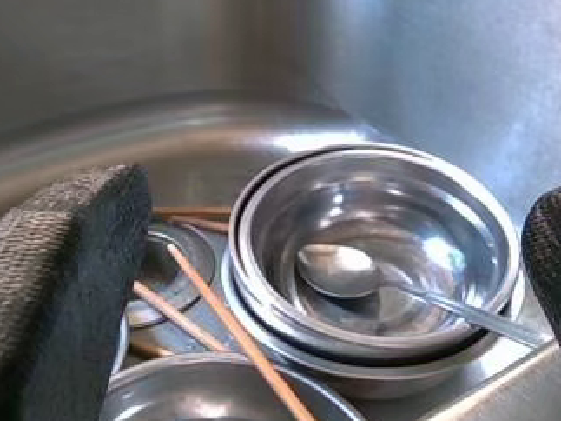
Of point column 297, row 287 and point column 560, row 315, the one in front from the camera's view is point column 560, row 315.
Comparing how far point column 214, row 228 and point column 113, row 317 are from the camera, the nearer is point column 113, row 317.
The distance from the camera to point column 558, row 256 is 95 millimetres.
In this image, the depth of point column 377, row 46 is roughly 481 millimetres.
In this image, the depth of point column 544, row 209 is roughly 99 millimetres.
